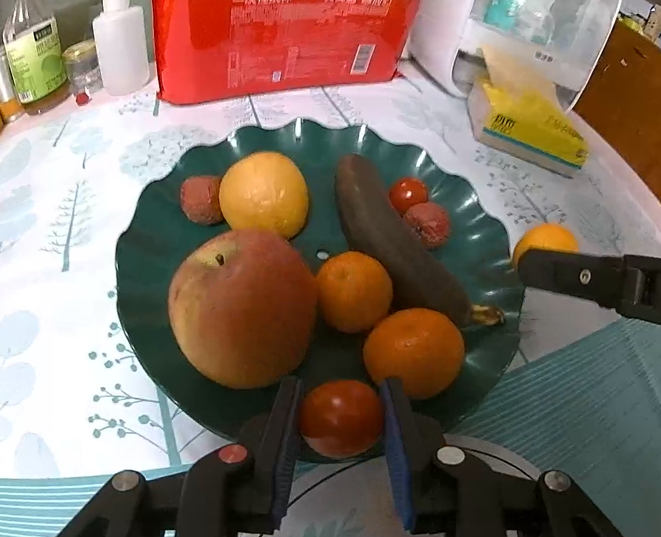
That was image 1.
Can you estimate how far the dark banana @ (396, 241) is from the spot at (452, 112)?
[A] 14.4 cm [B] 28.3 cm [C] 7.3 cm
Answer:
B
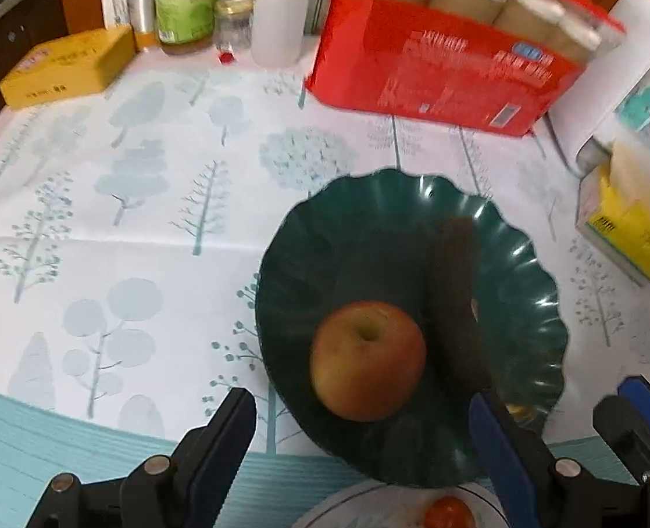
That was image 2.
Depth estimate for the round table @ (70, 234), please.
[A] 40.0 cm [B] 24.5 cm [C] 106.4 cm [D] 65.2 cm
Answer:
B
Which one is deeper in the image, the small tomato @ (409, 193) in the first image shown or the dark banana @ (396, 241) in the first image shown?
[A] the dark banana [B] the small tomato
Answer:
B
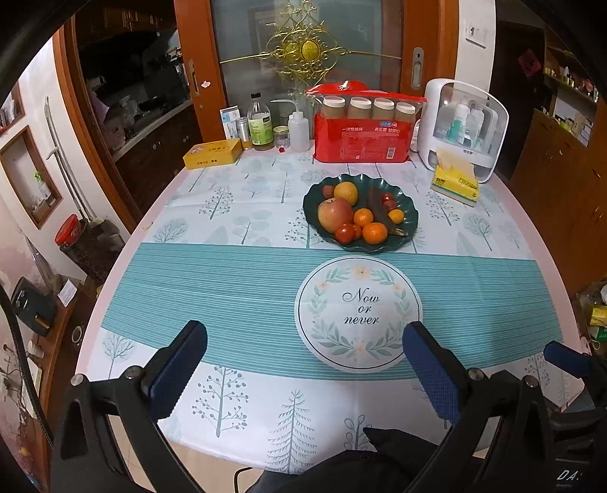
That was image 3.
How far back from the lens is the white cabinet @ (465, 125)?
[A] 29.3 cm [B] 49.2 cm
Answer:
B
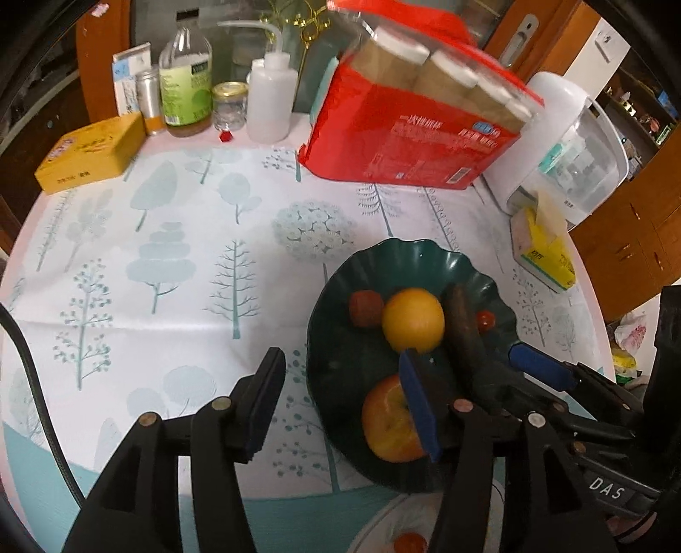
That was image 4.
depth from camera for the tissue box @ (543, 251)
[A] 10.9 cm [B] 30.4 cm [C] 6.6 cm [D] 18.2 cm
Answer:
B
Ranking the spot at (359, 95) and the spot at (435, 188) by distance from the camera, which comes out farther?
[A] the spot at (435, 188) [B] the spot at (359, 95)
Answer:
A
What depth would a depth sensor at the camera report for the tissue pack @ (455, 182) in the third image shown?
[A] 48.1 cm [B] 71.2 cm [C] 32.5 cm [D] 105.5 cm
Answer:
A
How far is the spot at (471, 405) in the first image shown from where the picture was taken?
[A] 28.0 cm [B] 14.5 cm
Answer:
B
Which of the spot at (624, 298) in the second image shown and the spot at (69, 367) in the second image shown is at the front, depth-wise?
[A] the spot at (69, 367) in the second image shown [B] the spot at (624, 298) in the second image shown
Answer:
A
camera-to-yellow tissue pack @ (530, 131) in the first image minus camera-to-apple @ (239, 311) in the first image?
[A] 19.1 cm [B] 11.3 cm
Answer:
A
